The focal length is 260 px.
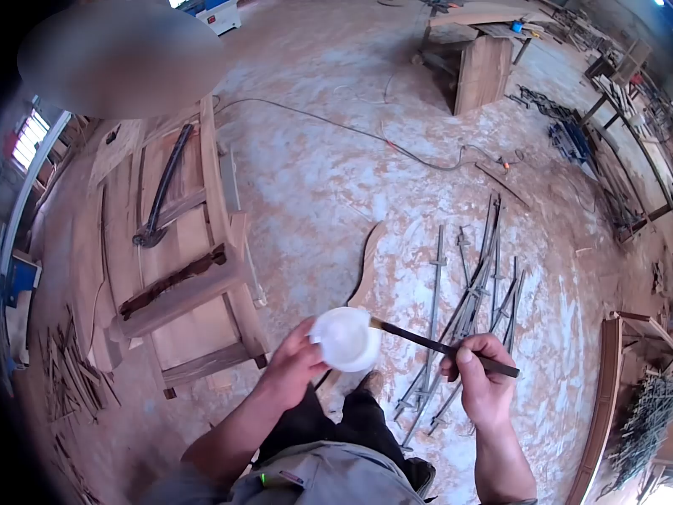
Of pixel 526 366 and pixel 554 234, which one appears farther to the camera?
pixel 554 234

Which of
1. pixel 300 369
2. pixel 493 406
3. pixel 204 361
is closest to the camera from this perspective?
pixel 493 406

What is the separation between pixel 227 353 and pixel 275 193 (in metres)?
1.156

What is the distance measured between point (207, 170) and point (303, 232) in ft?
2.665

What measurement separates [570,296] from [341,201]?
1616 millimetres

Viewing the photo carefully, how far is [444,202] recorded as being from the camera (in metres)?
1.441

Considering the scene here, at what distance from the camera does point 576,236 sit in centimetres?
126.1

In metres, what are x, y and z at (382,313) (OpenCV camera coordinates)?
(0.235, 0.315, 1.297)

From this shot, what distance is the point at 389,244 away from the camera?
4.557 feet

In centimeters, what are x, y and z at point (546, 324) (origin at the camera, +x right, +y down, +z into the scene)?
(126.8, 44.4, 115.1)

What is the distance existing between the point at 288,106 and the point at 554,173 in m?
2.172

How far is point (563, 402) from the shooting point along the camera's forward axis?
93.8 centimetres

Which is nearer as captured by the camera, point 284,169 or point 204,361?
point 204,361

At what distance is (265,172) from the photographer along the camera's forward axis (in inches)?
61.86

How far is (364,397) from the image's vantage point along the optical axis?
3.469ft

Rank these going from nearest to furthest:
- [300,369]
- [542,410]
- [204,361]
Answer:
[300,369]
[204,361]
[542,410]

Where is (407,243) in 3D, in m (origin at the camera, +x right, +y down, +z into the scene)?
(0.389, -0.048, 1.385)

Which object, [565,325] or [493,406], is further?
[565,325]

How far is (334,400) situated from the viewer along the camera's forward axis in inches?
45.90

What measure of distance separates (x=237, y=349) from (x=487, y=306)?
1.276 m

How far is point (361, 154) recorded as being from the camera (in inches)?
60.58

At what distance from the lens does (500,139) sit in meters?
1.580

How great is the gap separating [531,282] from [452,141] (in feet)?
3.610
